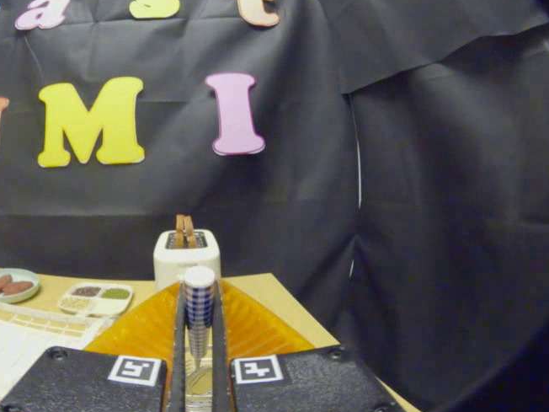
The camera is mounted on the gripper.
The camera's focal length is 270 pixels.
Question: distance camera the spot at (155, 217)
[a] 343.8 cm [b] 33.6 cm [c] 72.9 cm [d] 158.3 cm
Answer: [c] 72.9 cm

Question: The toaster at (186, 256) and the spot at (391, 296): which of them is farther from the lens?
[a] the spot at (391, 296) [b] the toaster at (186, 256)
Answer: [a] the spot at (391, 296)

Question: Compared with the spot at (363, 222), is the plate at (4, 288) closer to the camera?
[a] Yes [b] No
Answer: [a] Yes

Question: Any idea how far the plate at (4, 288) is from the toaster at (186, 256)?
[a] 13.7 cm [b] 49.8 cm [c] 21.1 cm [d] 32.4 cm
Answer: [b] 49.8 cm

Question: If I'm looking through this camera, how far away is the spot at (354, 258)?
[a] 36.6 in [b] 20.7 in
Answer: [a] 36.6 in

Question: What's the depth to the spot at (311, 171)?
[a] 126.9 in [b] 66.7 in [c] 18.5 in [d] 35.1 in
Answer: [d] 35.1 in

